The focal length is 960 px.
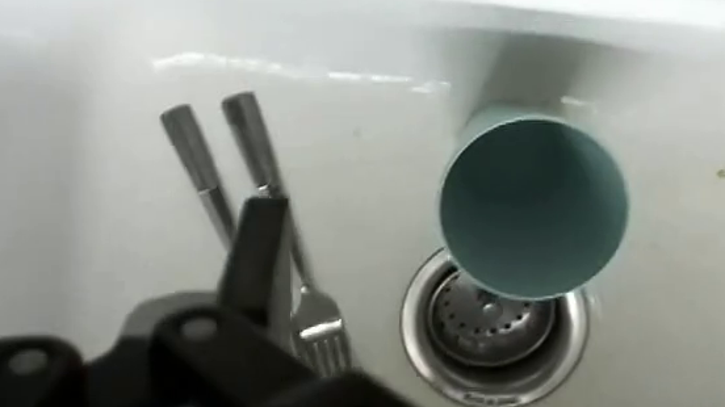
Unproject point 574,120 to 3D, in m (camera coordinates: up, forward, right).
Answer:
(0.049, 0.560, 0.124)

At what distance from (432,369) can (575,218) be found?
162 mm

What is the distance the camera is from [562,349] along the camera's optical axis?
0.609 meters

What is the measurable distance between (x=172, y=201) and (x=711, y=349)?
340 millimetres

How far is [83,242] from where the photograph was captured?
585 millimetres

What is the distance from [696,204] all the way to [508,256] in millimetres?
151

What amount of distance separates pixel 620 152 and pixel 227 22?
0.241m

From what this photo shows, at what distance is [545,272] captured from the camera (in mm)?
470

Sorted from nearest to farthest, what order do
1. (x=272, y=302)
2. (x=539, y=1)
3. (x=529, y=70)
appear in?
(x=272, y=302)
(x=539, y=1)
(x=529, y=70)

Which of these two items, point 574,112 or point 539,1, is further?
point 574,112

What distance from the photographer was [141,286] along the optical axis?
1.970 feet

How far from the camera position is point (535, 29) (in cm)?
53.1

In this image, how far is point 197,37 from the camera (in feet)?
1.783

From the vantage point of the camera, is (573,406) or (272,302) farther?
(573,406)

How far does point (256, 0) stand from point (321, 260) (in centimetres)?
16.6

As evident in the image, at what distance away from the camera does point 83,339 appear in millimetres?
604

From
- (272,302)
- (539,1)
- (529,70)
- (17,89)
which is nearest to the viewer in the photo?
(272,302)

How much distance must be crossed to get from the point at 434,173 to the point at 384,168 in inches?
1.19

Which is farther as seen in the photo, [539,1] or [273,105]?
[273,105]

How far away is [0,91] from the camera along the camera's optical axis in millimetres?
464

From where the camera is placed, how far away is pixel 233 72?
1.842ft

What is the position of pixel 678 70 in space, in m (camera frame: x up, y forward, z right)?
(0.075, 0.536, 0.178)

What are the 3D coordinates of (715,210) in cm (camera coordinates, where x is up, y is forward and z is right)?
(-0.4, 57.0, 20.9)
